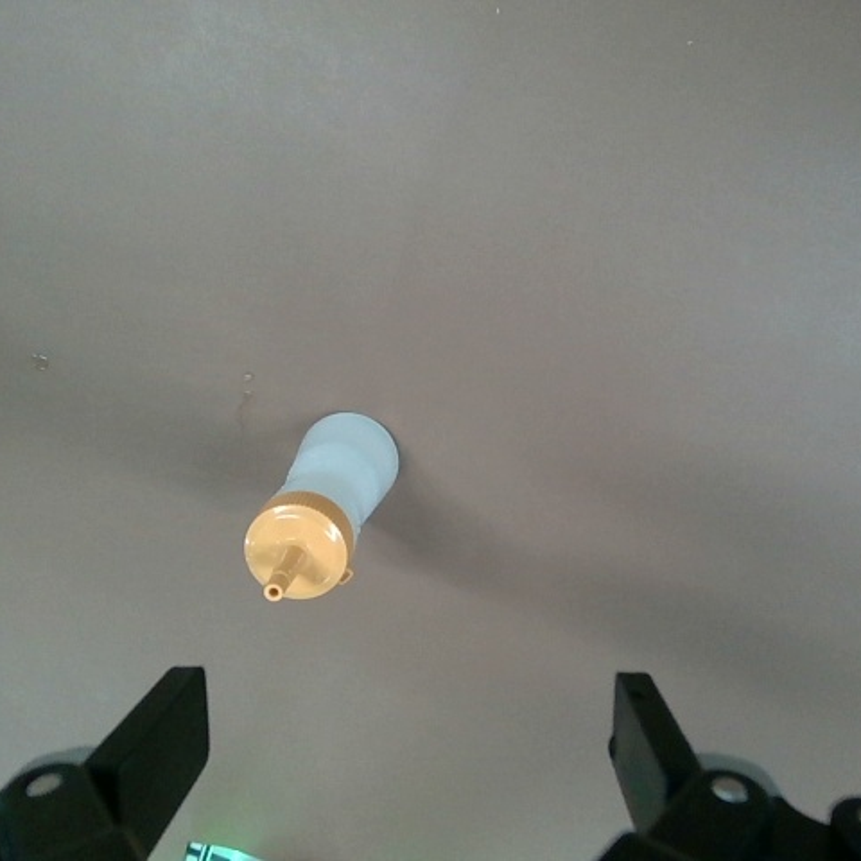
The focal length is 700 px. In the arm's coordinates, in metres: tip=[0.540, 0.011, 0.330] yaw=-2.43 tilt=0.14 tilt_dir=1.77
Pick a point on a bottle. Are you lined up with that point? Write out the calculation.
Bottle: pixel (304, 537)
Where the gripper would land: (473, 406)
Gap right in the picture ≈ -0.078 m
Gap up in the picture ≈ -0.034 m
Picture right, in the arm's axes = (cos(yaw), sin(yaw)) = (cos(-2.43), sin(-2.43)) = (-0.757, -0.653)
Picture up, in the arm's axes = (-sin(yaw), cos(yaw)) = (0.653, -0.757)
Move = gap right × picture right + gap up × picture up = -0.078 × (-0.757, -0.653) + (-0.034) × (0.653, -0.757) = (0.037, 0.077) m
Target = tip + move = (0.540, 0.011) + (0.037, 0.077) = (0.577, 0.088) m
Distance to move = √(0.037² + 0.077²) = 0.085 m
Lined up (within 0.02 m)? 0.085 ≥ 0.02, so no
